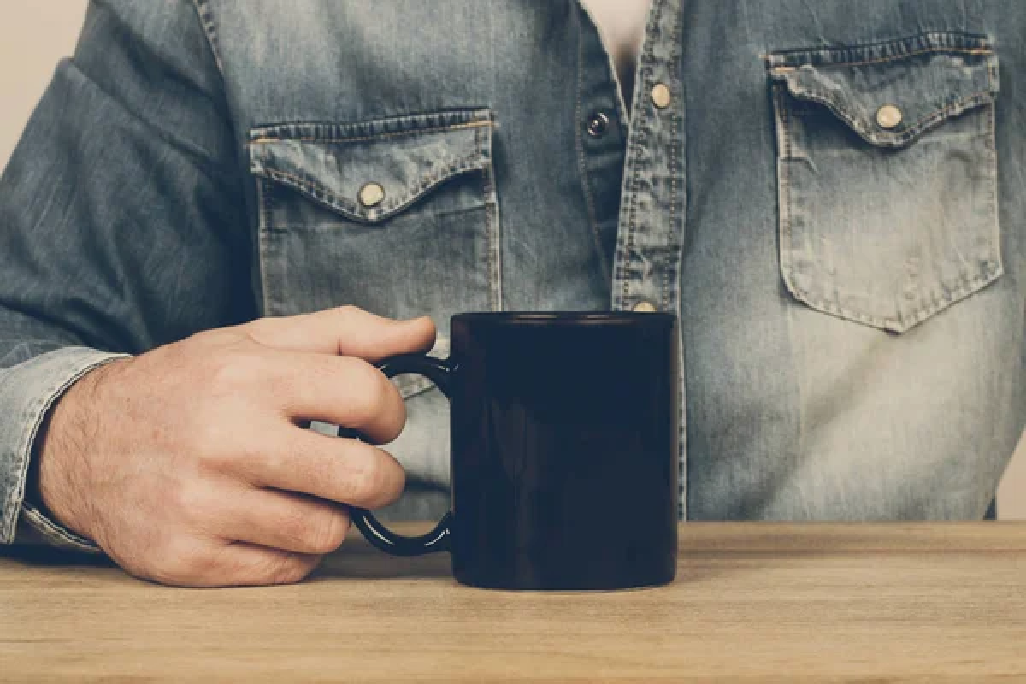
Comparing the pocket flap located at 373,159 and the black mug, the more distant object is the pocket flap.
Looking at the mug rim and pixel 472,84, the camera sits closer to the mug rim.
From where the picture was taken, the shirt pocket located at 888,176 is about 1016 millimeters away.
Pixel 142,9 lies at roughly 1039 millimeters from the camera.
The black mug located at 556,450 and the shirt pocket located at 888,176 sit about 387 millimeters from each other.
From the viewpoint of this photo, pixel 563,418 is 693 millimeters away.
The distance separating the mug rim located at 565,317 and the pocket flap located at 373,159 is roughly 358 millimeters.
